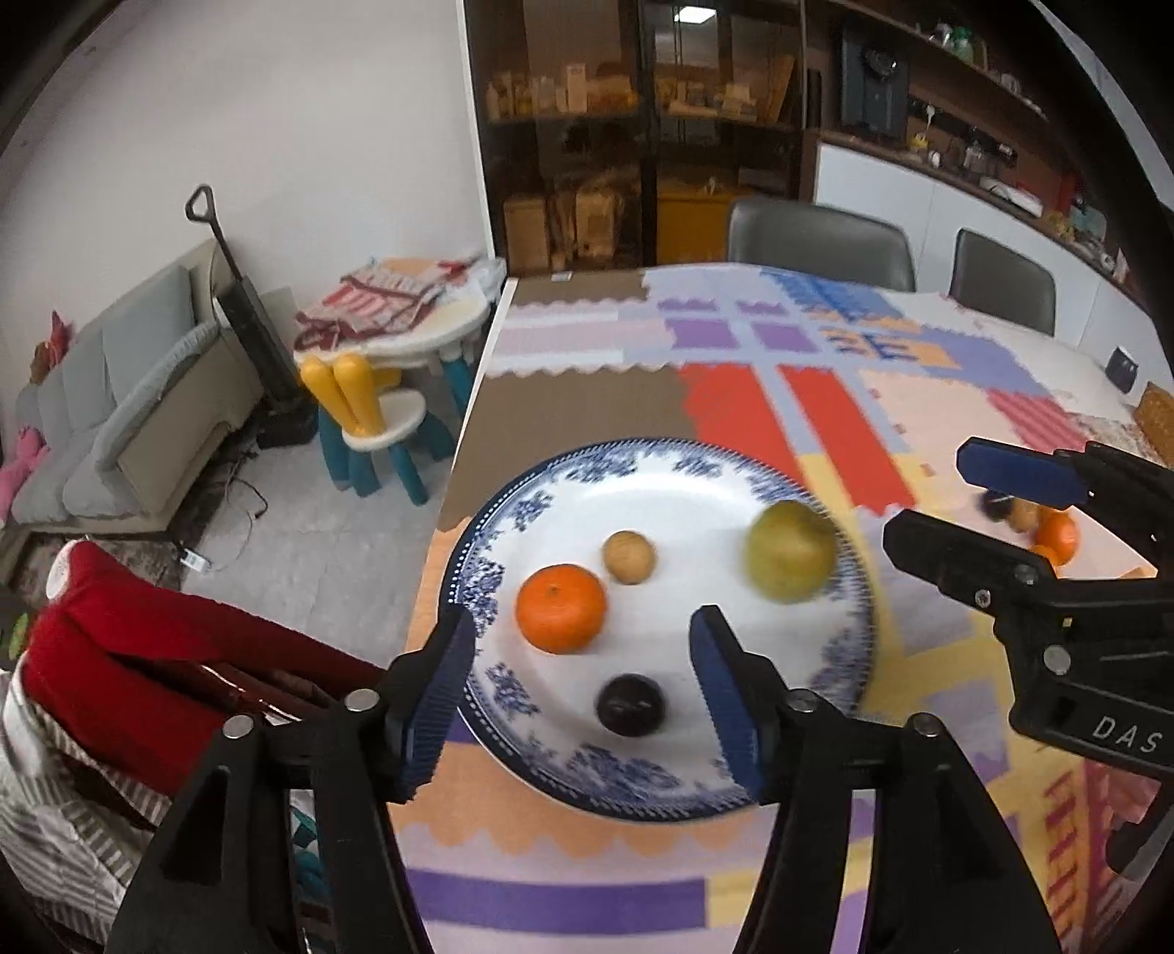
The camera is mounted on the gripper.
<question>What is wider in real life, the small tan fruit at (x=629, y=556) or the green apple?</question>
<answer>The green apple.</answer>
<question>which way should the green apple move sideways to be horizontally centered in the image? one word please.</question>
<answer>Left.</answer>
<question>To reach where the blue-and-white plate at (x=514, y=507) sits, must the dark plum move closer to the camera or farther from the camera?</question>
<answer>Farther.</answer>
